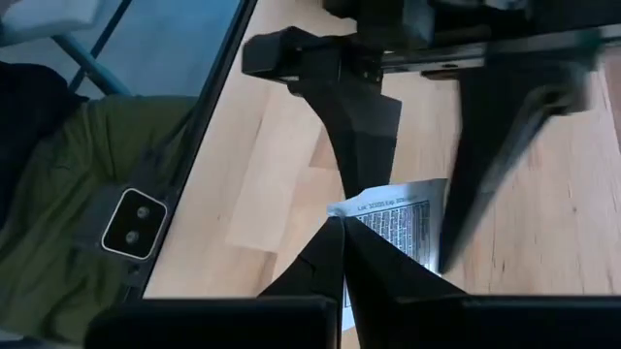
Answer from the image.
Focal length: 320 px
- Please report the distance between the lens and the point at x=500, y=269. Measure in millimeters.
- 196 millimeters.
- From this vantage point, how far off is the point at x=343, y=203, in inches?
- 4.3 inches.
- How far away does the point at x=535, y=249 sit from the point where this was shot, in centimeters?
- 19.7 centimeters.
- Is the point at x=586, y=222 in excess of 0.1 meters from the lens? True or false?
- True.
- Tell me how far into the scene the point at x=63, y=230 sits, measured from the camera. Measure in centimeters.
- 46.7 centimeters.
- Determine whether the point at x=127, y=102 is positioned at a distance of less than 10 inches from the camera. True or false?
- False.
